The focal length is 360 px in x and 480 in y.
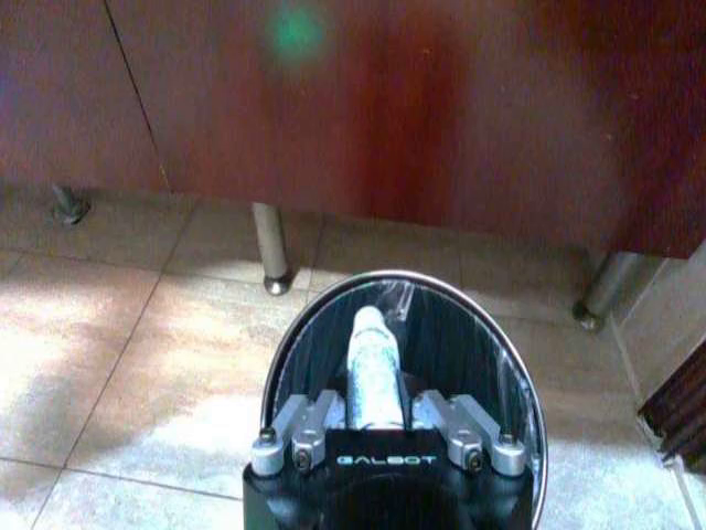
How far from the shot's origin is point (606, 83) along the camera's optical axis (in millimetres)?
386

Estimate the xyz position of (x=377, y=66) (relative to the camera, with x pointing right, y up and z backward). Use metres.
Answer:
(0.026, 0.176, -0.406)

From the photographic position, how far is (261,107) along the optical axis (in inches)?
17.83

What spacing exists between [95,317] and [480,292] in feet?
2.429

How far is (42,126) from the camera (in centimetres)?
50.5

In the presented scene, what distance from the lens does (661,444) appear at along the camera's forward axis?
0.550 m

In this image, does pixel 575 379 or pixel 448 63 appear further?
pixel 575 379

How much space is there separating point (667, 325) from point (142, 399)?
2.762 ft

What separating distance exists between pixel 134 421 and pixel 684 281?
857 mm

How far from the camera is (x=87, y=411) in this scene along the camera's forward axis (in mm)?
580

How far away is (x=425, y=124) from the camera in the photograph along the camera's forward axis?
1.440 feet

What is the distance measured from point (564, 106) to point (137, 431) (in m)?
0.683

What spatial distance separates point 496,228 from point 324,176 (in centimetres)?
25.1

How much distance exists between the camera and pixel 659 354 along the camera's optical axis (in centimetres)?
56.9

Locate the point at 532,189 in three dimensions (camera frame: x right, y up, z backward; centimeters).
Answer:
(23.4, 8.4, -47.1)

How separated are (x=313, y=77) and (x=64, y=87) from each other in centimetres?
33.3

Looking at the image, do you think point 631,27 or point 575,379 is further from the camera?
point 575,379

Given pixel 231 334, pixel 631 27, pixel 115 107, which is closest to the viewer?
pixel 631 27

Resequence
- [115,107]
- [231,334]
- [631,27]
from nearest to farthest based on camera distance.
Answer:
[631,27], [115,107], [231,334]

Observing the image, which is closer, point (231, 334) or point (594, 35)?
point (594, 35)

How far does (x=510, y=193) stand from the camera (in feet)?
1.569

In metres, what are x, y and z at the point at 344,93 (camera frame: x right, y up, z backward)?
(-0.012, 0.162, -0.428)

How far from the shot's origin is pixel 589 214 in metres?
0.483
